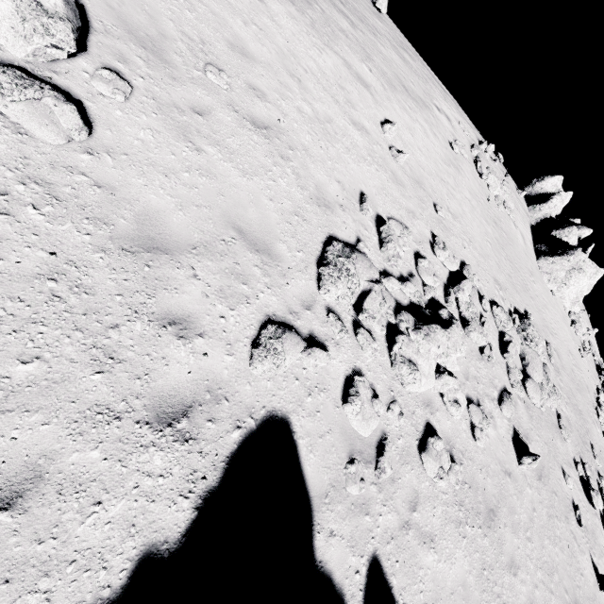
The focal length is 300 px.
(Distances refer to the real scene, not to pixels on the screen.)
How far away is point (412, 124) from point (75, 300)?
47.5 ft

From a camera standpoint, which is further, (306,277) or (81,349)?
(306,277)

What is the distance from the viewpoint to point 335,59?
413 inches

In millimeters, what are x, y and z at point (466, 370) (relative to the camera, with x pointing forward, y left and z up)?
(8727, -4759, -1977)

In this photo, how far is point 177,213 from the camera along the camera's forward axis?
4.55 meters

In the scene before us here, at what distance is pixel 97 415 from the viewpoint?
3.10 metres

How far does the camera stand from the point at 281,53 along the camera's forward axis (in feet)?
27.6

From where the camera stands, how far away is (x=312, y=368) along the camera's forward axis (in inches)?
197

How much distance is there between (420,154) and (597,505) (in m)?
15.6

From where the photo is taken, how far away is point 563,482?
10.9 meters

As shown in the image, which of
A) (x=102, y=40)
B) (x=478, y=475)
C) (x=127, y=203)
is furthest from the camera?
(x=478, y=475)

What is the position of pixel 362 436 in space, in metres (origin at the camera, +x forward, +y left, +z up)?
(5.34, -1.08, -2.38)

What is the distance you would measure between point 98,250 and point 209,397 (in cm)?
226

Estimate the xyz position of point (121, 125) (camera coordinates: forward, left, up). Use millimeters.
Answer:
(4508, 2698, 2627)

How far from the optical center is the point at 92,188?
390 centimetres

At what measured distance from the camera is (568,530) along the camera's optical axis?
980 centimetres

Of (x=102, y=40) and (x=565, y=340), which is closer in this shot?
(x=102, y=40)

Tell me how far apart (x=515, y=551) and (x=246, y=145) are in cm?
1119

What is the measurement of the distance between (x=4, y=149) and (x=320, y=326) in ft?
15.9

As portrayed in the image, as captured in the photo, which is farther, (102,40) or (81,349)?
(102,40)

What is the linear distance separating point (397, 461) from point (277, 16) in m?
12.4

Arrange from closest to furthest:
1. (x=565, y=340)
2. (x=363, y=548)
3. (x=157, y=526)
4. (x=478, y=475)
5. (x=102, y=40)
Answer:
(x=157, y=526)
(x=363, y=548)
(x=102, y=40)
(x=478, y=475)
(x=565, y=340)

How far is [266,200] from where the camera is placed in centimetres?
592
